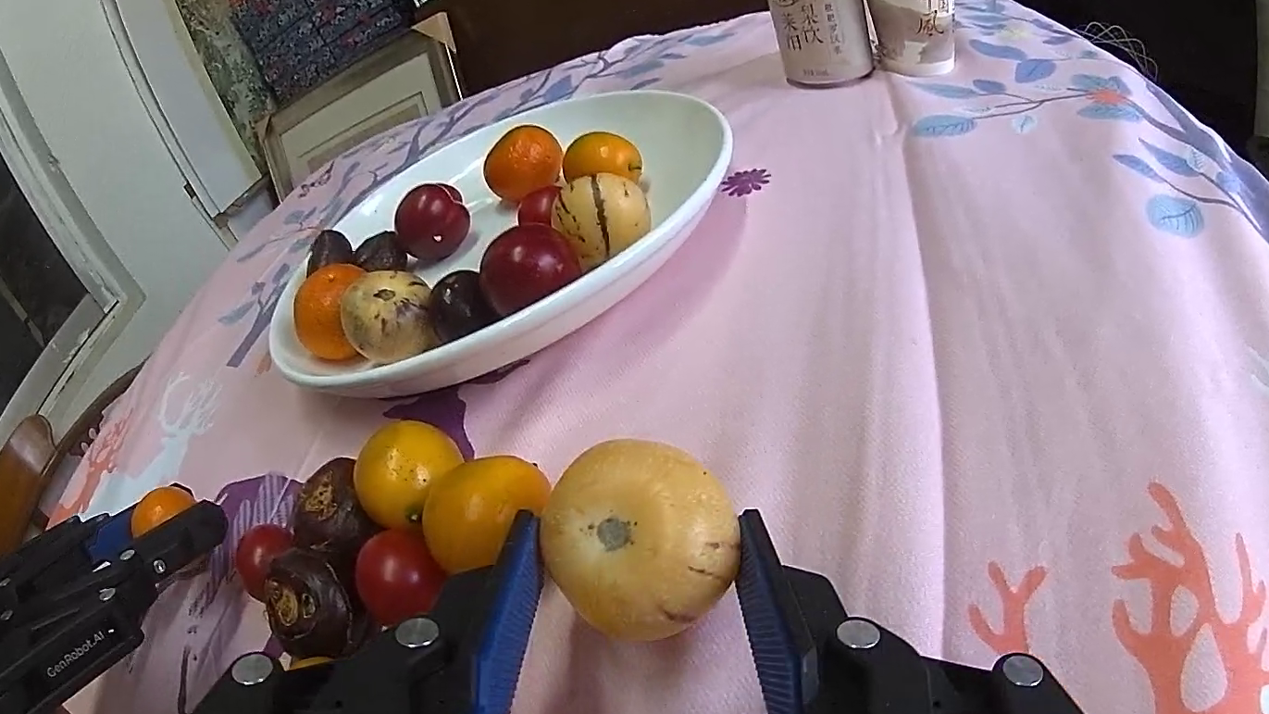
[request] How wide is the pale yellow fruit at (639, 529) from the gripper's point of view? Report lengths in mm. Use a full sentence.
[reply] Width-wise, the pale yellow fruit at (639, 529) comes in at 40 mm.
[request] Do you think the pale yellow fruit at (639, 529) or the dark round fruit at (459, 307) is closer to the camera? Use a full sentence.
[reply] Of the pale yellow fruit at (639, 529) and the dark round fruit at (459, 307), the camera is closer to the pale yellow fruit.
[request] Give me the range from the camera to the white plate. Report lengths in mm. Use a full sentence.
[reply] The distance between the lens and the white plate is 276 mm.
